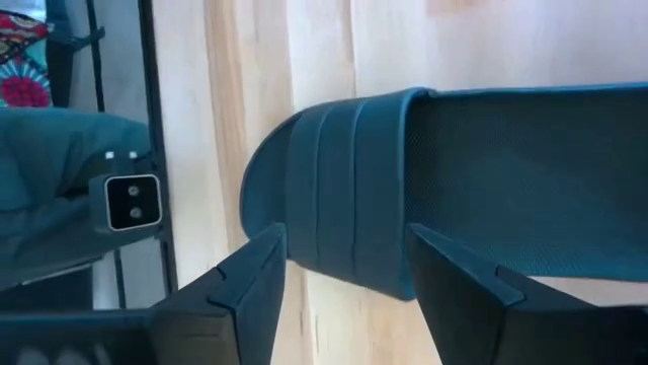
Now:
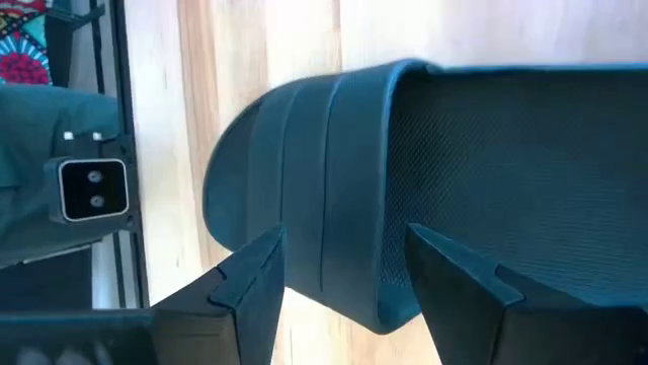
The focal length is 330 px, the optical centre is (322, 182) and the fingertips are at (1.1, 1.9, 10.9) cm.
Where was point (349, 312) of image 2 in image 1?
[379, 288]
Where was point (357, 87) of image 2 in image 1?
[378, 110]
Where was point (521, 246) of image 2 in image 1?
[518, 242]
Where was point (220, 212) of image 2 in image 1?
[257, 216]
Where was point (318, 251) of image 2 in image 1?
[350, 244]
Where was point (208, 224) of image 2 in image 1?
[244, 227]
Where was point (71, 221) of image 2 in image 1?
[115, 231]
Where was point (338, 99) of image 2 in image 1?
[362, 120]
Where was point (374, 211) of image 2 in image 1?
[396, 209]
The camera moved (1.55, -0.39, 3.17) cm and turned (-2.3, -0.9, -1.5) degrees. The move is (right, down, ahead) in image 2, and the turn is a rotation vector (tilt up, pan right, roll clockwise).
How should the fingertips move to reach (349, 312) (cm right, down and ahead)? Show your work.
Same point in image 1: (379, 288)
Lens distortion: small
Without the rotation = (379, 288) rotated by (2.3, 0.9, 1.5) degrees = (381, 275)
Shift in y = 275 - 312 = -37 px
Pixels from centre = 275 - 182 = 93 px
Depth = (focal length * move down - pixels from centre * move ahead) / shift = (330 * (-0.39) - 93 * 3.17) / (-37) = (-128.7 - 294.81) / (-37) = -423.51 / (-37) = 11.4 cm
Right of the camera = (x - centre x) * depth / focal length = (349 - 322) * 11.4 / 330 = 0.9 cm
Down from the camera = (y - centre y) * depth / focal length = (312 - 182) * 11.4 / 330 = 4.5 cm
From the fingertips = (right, down, depth) - fingertips = (0.9, 4.5, 11.4) - (1.1, 1.9, 10.9) = (-0.2, 2.6, 0.5) cm
Would the fingertips close on that exact spot? no
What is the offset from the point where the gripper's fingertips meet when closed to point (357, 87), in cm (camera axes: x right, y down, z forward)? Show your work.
Same point in image 1: (378, 110)
Lens distortion: small
Without the rotation = (378, 110) rotated by (2.3, 0.9, 1.5) degrees = (386, 97)
Shift in x = 386 - 357 = 29 px
Pixels from centre = 386 - 322 = 64 px
Depth = (focal length * move right - pixels from centre * move ahead) / shift = (330 * 1.55 - 64 * 3.17) / 29 = (511.5 - 202.88) / 29 = 308.62 / 29 = 10.6 cm
Right of the camera = (x - centre x) * depth / focal length = (357 - 322) * 10.6 / 330 = 1.1 cm
Down from the camera = (y - centre y) * depth / focal length = (87 - 182) * 10.6 / 330 = -3.1 cm
From the fingertips = (right, down, depth) - fingertips = (1.1, -3.1, 10.6) - (1.1, 1.9, 10.9) = (0.0, -5.0, -0.3) cm
Would the fingertips close on that exact spot? no
